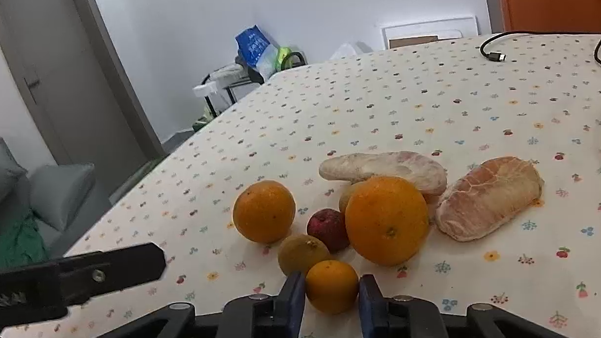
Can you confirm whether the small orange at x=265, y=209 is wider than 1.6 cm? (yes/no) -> yes
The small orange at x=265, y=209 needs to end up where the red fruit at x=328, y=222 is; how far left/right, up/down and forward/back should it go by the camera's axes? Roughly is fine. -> right 4 cm; down 1 cm; back 1 cm
